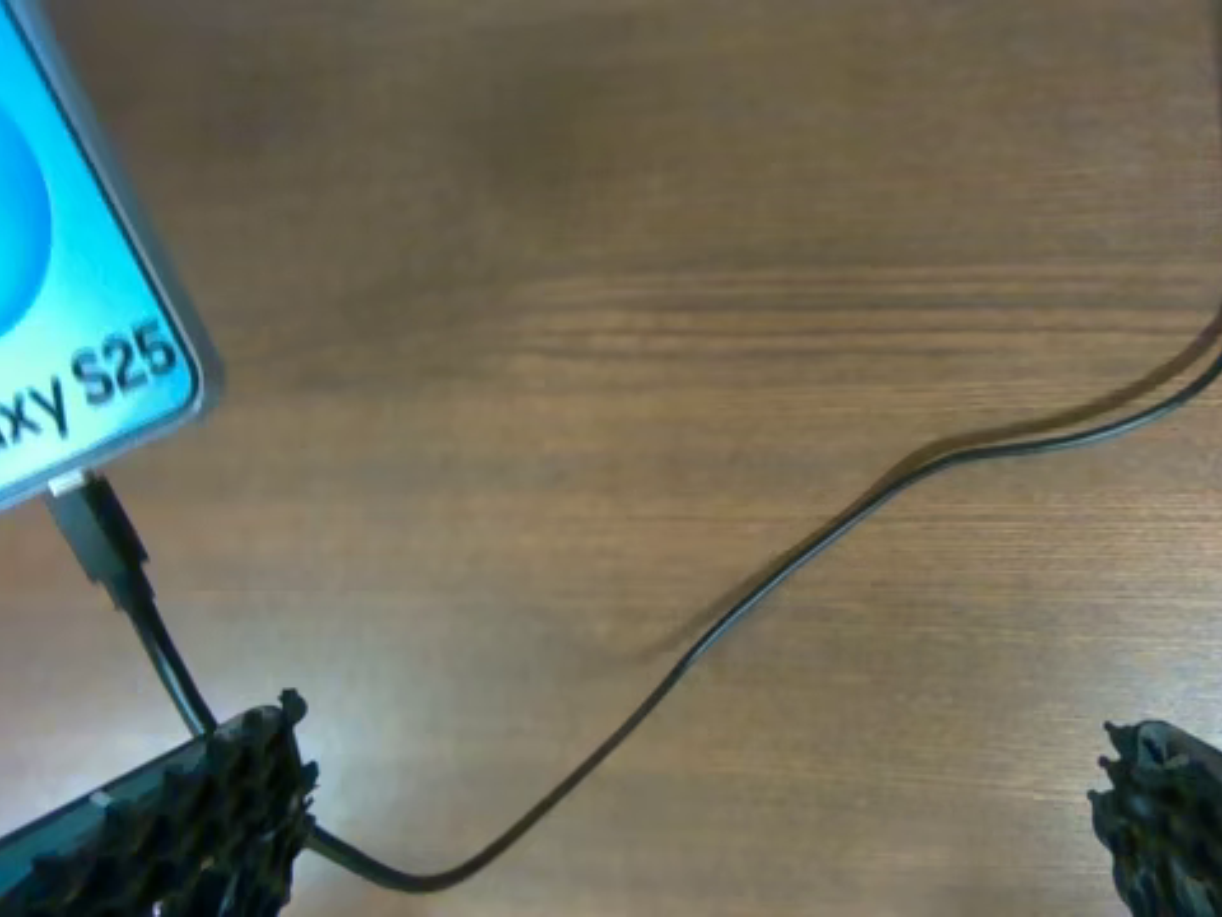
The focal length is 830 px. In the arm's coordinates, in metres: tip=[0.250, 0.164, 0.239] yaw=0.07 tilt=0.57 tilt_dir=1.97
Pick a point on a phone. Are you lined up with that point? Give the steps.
Phone: at (54, 357)
Where the gripper would land: (827, 605)
Gap right in the picture ≈ -0.118 m
Gap up in the picture ≈ 0.056 m
Picture right, in the arm's axes = (cos(yaw), sin(yaw)) = (cos(0.07), sin(0.07)) = (0.998, 0.070)
Picture up, in the arm's axes = (-sin(yaw), cos(yaw)) = (-0.070, 0.998)
Move = gap right × picture right + gap up × picture up = -0.118 × (0.998, 0.070) + 0.056 × (-0.070, 0.998) = (-0.122, 0.048) m
Goal = tip + move = (0.250, 0.164) + (-0.122, 0.048) = (0.128, 0.212) m
Length of the move = √((-0.122)² + 0.048²) = 0.131 m
Lined up (within 0.02 m)? 0.131 ≥ 0.02, so no
